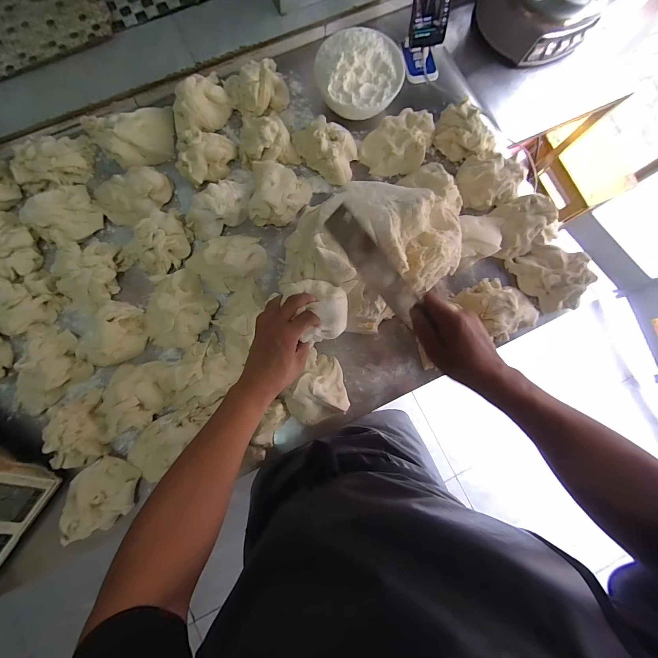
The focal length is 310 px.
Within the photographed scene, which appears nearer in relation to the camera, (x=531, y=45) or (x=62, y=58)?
(x=62, y=58)

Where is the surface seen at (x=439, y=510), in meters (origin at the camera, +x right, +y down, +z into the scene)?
(0.103, 0.170, 0.296)

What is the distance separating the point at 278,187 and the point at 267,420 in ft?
1.465

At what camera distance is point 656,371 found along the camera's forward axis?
1427mm

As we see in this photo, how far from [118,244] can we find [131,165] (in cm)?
16.6

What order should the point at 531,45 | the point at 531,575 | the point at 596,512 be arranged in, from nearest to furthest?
the point at 531,575
the point at 596,512
the point at 531,45

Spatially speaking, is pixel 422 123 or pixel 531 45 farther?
pixel 531 45

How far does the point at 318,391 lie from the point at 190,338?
0.268m

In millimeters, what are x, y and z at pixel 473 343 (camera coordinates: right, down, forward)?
(162, 17, 357)

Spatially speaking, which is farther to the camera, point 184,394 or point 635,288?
point 635,288

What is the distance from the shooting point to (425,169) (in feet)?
2.125

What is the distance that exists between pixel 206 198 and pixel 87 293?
0.292m

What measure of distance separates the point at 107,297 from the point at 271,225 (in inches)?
13.90

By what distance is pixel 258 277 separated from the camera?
0.636m

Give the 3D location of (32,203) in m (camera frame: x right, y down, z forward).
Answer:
(-0.546, -0.232, 0.555)

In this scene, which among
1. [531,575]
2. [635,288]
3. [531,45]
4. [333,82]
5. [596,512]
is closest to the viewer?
[531,575]

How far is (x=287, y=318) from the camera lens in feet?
1.355

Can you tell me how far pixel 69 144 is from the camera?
612 millimetres

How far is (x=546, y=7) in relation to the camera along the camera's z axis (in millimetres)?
663

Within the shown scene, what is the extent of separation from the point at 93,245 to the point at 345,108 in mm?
570

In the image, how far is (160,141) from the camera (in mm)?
633

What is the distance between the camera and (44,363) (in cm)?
55.0

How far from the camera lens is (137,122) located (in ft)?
1.976
